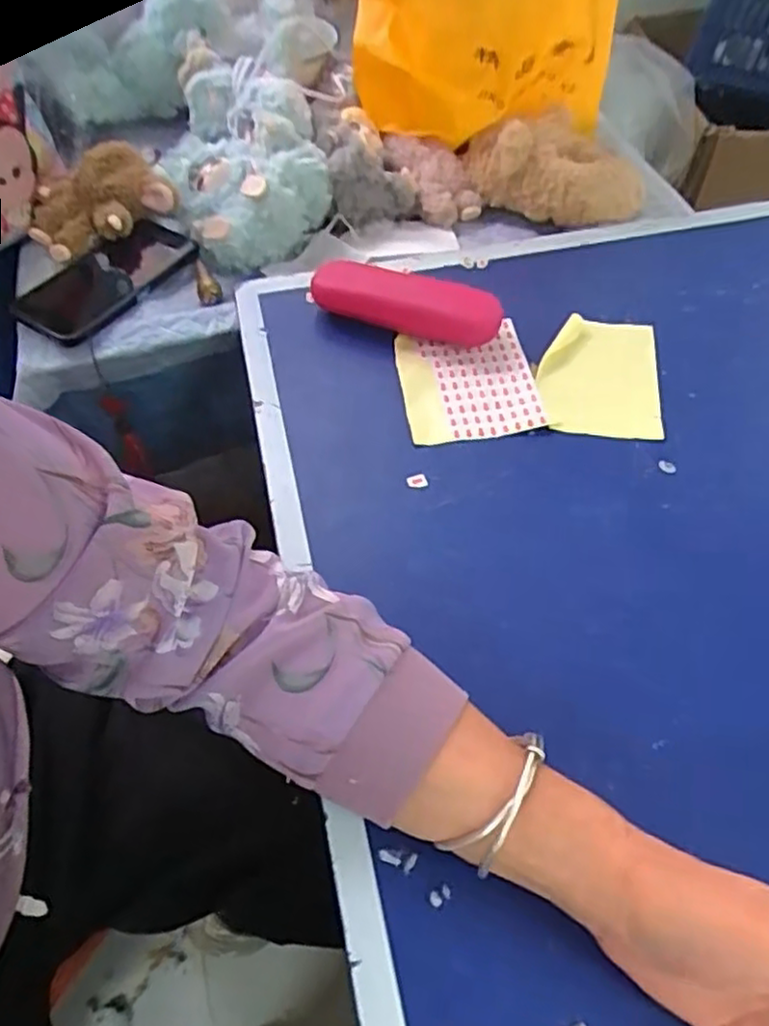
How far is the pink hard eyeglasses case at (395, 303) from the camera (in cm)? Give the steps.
Edges: (310, 282), (501, 326)
True span ≈ 15.5 cm
Span in pixels = √((501 - 310)² + (326 - 282)²) = 196 px
Focal length ≈ 700 px
Distance = focal length × true span / span in pixels = 700 × 15.5 / 196 = 55.4 cm
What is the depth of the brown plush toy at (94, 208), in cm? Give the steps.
Edges: (29, 236), (154, 168)
True span ≈ 12.9 cm
Span in pixels = √((154 - 29)² + (236 - 168)²) = 142 px
Distance = focal length × true span / span in pixels = 700 × 12.9 / 142 = 63.6 cm
